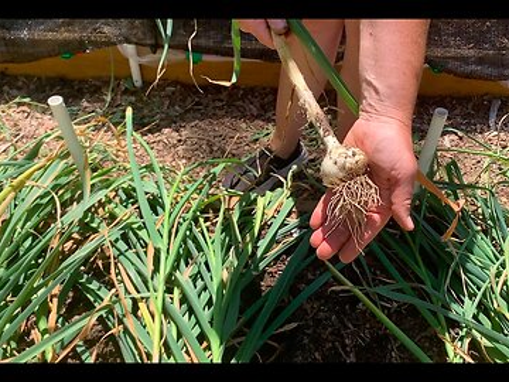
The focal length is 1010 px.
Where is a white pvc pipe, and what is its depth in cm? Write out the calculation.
Position in the image: (431, 140)
Edges: (414, 191), (443, 108)
Apparent size = sqrt((443 - 414)^2 + (191 - 108)^2) = 88 px
True size ≈ 17.6 cm
Distance from the camera = focal length * true size / apparent size = 1010 * 17.6 / 88 = 202.0 cm
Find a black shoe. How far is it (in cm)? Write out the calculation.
Position in the image: (263, 170)
Edges: (224, 186), (306, 154)
Apparent size = sqrt((306 - 224)^2 + (186 - 154)^2) = 88 px
True size ≈ 19.6 cm
Distance from the camera = focal length * true size / apparent size = 1010 * 19.6 / 88 = 225.0 cm
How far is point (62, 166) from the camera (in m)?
2.093
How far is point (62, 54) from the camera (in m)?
2.486
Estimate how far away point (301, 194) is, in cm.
221.2
